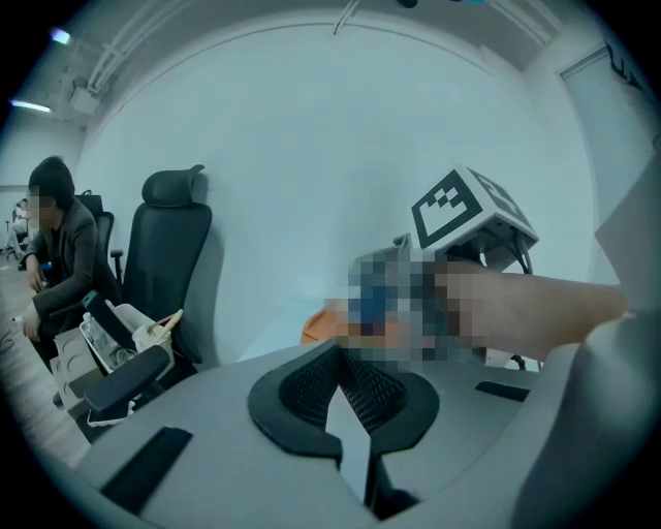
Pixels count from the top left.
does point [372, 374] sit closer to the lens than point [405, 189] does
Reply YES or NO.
YES
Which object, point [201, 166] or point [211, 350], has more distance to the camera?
point [211, 350]
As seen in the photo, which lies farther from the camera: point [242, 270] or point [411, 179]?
point [242, 270]
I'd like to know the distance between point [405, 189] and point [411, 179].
around 42 mm
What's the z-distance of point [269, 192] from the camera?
around 460 mm
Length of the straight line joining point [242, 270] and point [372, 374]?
around 560 mm
